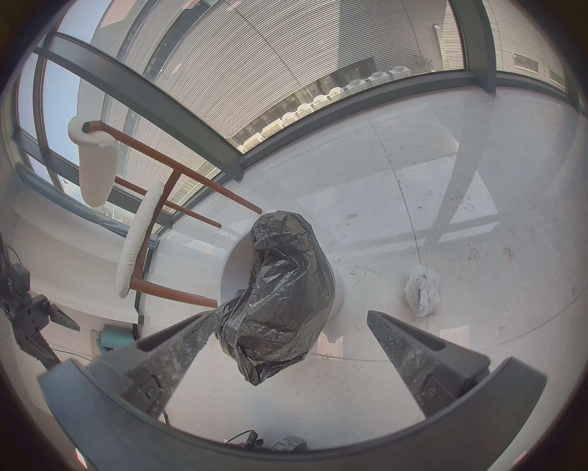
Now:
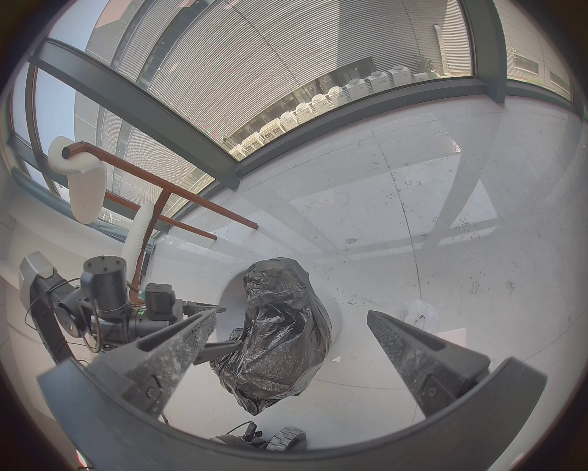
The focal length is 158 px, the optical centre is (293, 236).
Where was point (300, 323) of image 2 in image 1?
[304, 265]
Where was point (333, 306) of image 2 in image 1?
[335, 278]
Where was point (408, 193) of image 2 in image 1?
[403, 171]
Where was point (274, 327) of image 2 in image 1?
[279, 271]
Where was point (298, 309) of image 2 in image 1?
[302, 250]
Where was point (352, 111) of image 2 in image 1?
[350, 103]
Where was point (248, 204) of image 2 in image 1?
[252, 192]
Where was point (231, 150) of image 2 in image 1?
[235, 145]
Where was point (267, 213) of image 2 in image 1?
[271, 198]
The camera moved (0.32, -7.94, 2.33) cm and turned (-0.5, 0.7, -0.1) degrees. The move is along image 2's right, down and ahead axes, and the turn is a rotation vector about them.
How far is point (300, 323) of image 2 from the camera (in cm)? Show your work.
Same point in image 1: (304, 265)
Lens distortion: too large to triangulate
Estimated depth ≈ 20.0 cm
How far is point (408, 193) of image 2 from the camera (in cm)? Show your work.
Same point in image 1: (403, 171)
Lens distortion: too large to triangulate
Estimated depth ≈ 40.5 cm
